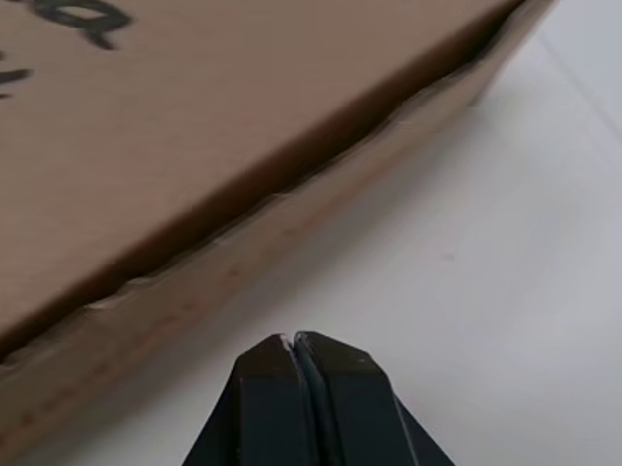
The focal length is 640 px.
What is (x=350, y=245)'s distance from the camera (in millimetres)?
149

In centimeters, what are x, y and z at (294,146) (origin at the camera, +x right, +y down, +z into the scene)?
(-0.3, -1.4, 10.6)

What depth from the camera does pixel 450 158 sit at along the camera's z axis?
175mm

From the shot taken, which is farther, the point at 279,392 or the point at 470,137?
the point at 470,137

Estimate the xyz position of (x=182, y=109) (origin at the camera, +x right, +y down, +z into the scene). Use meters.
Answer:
(-0.020, -0.019, 0.102)

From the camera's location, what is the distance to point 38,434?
10.1 cm

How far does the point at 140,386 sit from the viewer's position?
11.5 cm

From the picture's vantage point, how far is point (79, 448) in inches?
4.18

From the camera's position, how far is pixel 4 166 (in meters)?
0.09

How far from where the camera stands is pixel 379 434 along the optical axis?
67mm

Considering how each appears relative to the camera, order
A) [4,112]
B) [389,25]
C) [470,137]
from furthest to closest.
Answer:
[470,137]
[389,25]
[4,112]

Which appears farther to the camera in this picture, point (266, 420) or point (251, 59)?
point (251, 59)

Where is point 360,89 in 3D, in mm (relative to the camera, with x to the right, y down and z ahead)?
(8, -25, 116)

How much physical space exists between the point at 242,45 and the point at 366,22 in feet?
0.09

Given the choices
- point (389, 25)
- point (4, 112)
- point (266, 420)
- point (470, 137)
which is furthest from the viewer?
point (470, 137)

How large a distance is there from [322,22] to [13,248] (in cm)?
7.3

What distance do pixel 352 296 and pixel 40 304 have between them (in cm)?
7.8

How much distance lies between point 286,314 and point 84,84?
61 mm

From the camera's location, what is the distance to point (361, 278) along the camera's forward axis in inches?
5.70

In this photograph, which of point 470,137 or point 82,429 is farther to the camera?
point 470,137

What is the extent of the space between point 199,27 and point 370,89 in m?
0.03

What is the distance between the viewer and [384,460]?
64 millimetres

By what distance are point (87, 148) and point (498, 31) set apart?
10.5 cm
